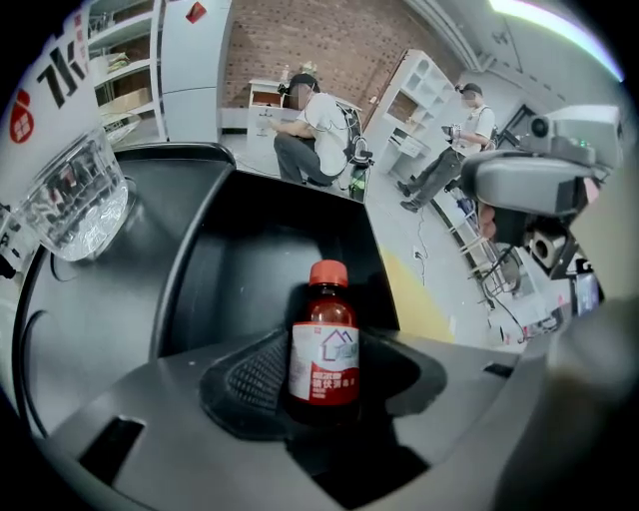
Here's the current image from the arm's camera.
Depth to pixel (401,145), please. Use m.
Relative to the camera, pixel (401,145) sits at a depth of 1.552 meters.

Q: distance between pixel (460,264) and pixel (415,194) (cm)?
Pixel (460,264) and pixel (415,194) sit about 129.6 centimeters from each other.

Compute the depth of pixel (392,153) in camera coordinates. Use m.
From the viewpoint of this photo, pixel (392,153) is 1.896 meters away.

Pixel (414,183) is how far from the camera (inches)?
Measured from the camera, pixel (414,183) is 74.9 inches away.

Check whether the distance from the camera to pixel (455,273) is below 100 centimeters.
No.

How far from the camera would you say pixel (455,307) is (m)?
The distance from the camera to pixel (455,307) is 1.257 meters.

